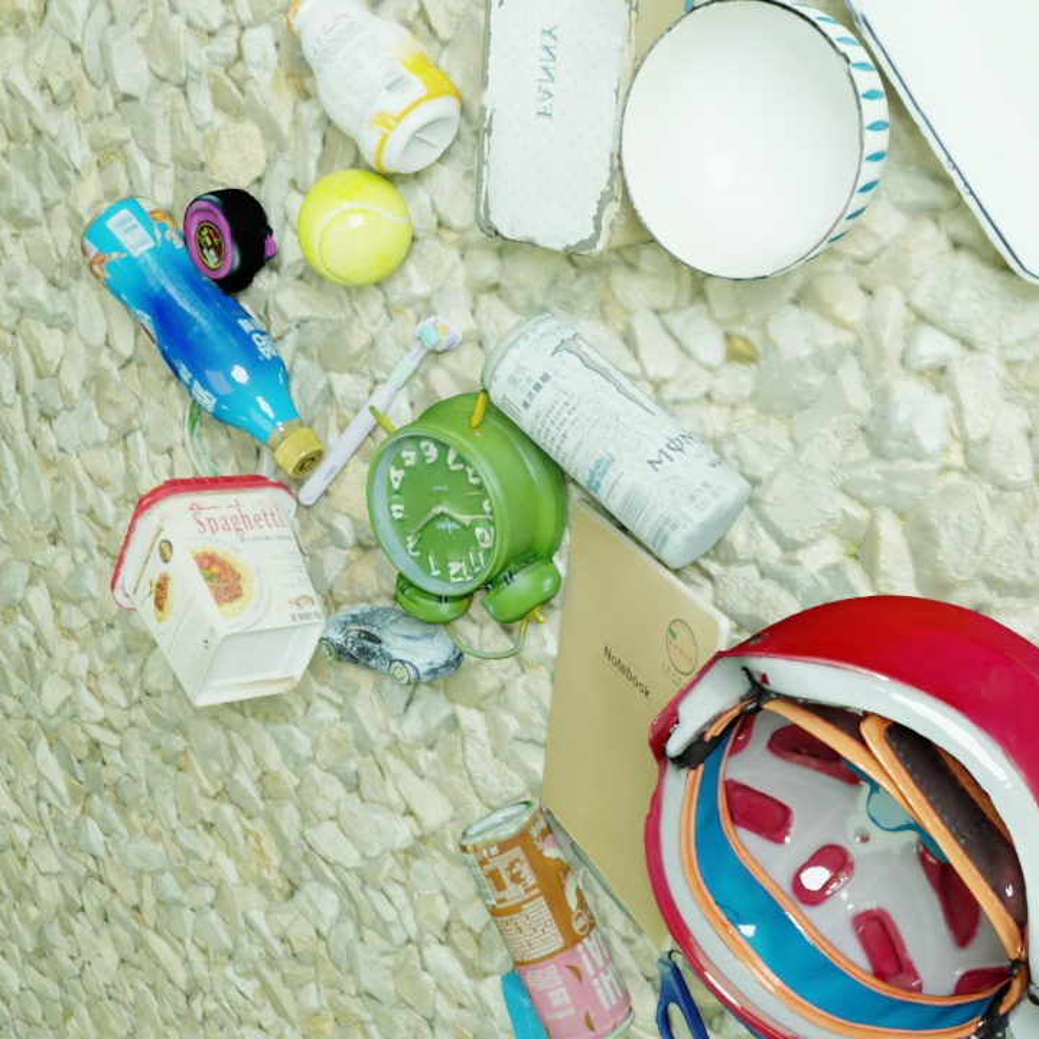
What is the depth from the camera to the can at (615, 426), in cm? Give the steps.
Opposite edges: (501, 337), (720, 537)
Physical span across the line of sight ≈ 15.3 cm
Span in pixels = √((720 − 501)² + (537 − 337)²) = 297 px
Focal length ≈ 1320 px
Depth = focal length × physical span / span in pixels = 1320 × 15.3 / 297 = 68.0 cm
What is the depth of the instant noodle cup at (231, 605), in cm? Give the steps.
Opposite edges: (222, 475), (222, 703)
Physical span across the line of sight ≈ 15.0 cm
Span in pixels = 703 − 475 = 228 px
Depth = focal length × physical span / span in pixels = 1320 × 15.0 / 228 = 86.8 cm
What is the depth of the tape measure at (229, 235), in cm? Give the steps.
Opposite edges: (202, 194), (246, 288)
Physical span across the line of sight ≈ 6.6 cm
Span in pixels = √((246 − 202)² + (288 − 194)²) = 104 px
Depth = focal length × physical span / span in pixels = 1320 × 6.6 / 104 = 83.8 cm
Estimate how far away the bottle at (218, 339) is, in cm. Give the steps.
Opposite edges: (105, 208), (310, 470)
Physical span across the line of sight ≈ 21.7 cm
Span in pixels = √((310 − 105)² + (470 − 208)²) = 333 px
Depth = focal length × physical span / span in pixels = 1320 × 21.7 / 333 = 86.0 cm
